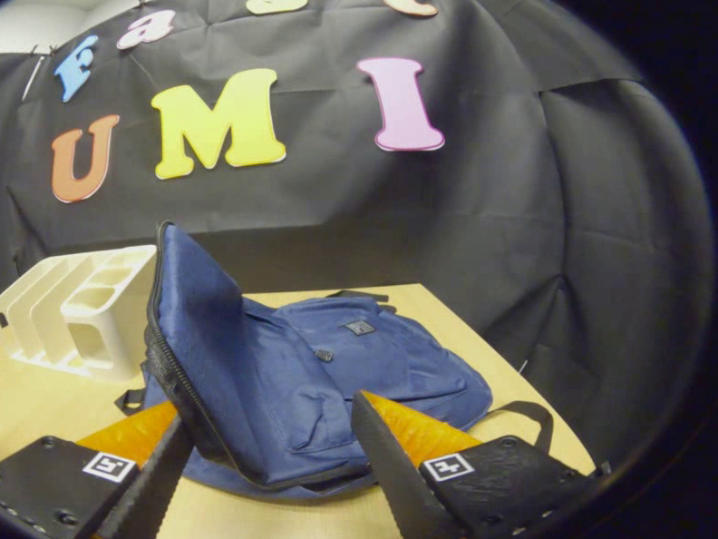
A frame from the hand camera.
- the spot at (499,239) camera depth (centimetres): 67.2
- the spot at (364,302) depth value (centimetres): 45.7
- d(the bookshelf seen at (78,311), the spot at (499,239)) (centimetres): 84.6
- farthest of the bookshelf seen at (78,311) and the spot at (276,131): spot at (276,131)
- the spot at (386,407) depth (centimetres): 12.6
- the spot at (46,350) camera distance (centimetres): 26.4
